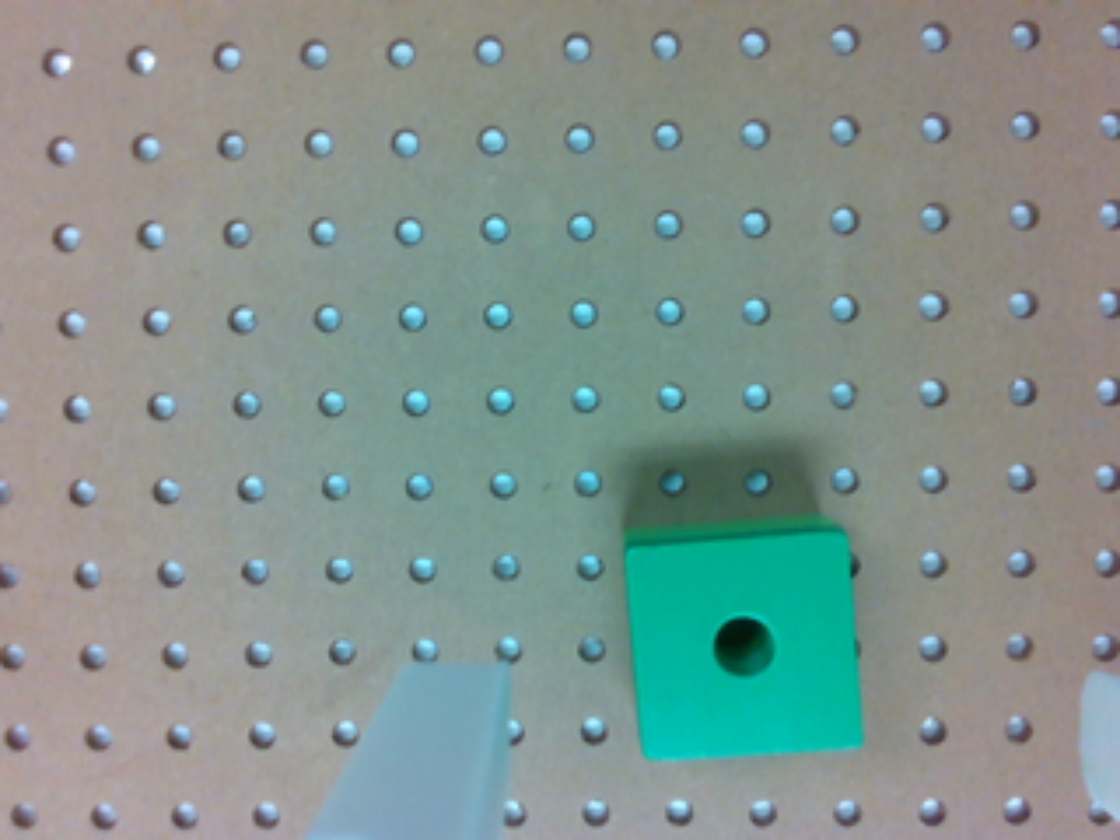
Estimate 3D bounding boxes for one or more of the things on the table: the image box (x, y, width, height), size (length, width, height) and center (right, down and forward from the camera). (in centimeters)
green square block: [626, 518, 238, 242], [6.2, 5.9, 3.2], [5.0, 5.9, 30.6] cm

